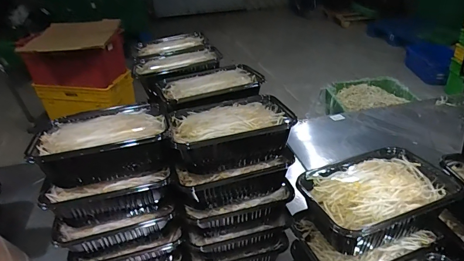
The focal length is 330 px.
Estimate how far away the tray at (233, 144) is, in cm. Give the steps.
Endpoints: (171, 143), (297, 120)
Physical size ≈ 19.3 cm
Size in the image = √((297 - 171)² + (143 - 120)²) = 128 px
Depth = focal length · physical size / size in the image = 330 · 19.3 / 128 = 49.8 cm
